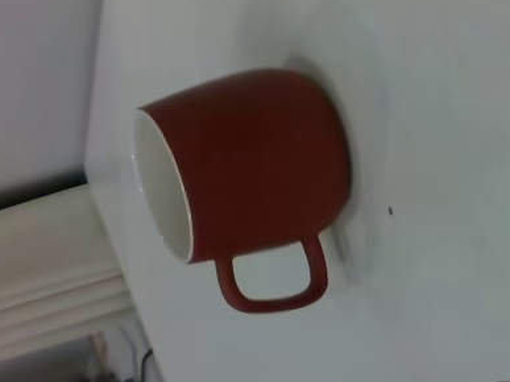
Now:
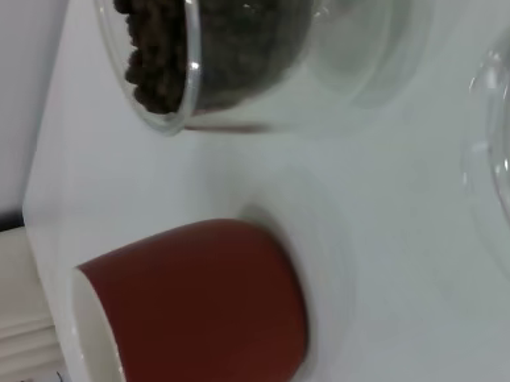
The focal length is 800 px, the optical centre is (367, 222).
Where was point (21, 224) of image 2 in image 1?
[85, 182]
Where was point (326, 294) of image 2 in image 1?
[363, 119]
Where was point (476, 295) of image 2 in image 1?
[494, 54]
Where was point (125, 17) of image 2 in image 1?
out of view
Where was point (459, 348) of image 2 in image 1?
[483, 115]
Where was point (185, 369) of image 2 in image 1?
[239, 191]
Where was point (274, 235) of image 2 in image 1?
[312, 80]
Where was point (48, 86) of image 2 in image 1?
[97, 28]
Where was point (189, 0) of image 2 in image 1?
out of view
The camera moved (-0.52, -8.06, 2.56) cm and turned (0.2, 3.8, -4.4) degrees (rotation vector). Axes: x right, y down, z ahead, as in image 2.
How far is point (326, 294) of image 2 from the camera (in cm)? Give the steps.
Match in image 1: (363, 119)
Lens distortion: small
Corrected for the turn = (363, 119) rotated by (-0.2, -3.8, 4.4) degrees = (318, 120)
Shift in y = 120 - 294 = -174 px
Pixels from centre = 120 - 222 = -102 px
Depth = (focal length * move down - pixels from centre * move ahead) / shift = (800 * (-8.06) - (-102) * 2.56) / (-174) = (-6448 - (-261.12)) / (-174) = -6186.88 / (-174) = 35.6 cm
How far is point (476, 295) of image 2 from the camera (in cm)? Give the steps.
Match in image 1: (494, 54)
Lens distortion: small
Corrected for the turn = (494, 54) rotated by (-0.2, -3.8, 4.4) degrees = (452, 66)
Shift in y = 66 - 295 = -229 px
Pixels from centre = 66 - 222 = -156 px
Depth = (focal length * move down - pixels from centre * move ahead) / shift = (800 * (-8.06) - (-156) * 2.56) / (-229) = (-6448 - (-399.36)) / (-229) = -6048.64 / (-229) = 26.4 cm
